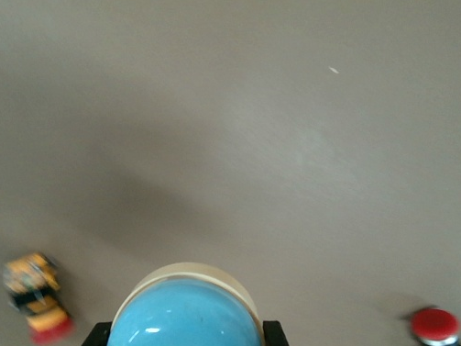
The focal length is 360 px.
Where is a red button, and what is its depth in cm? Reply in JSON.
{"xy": [433, 324], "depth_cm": 32.1}
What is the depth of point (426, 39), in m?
0.294
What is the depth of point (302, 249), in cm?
33.2
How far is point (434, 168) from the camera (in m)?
0.315
